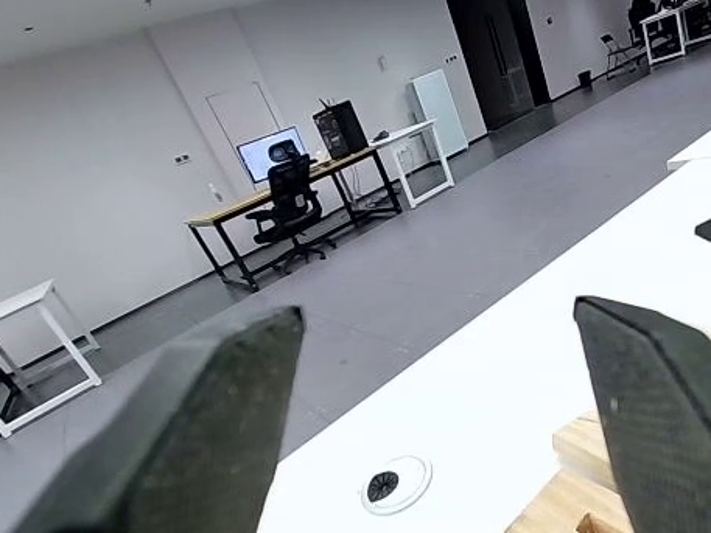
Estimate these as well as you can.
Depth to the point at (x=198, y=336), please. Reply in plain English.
I'd estimate 7.8 cm.
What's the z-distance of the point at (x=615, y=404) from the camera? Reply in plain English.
It's about 7.4 cm away.
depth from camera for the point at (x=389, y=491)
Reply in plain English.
36.3 cm, roughly.
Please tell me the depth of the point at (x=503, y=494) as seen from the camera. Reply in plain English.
31.9 cm, roughly.
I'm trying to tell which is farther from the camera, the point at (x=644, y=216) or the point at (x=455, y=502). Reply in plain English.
The point at (x=644, y=216) is deeper.
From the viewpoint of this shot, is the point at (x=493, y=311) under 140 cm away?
yes
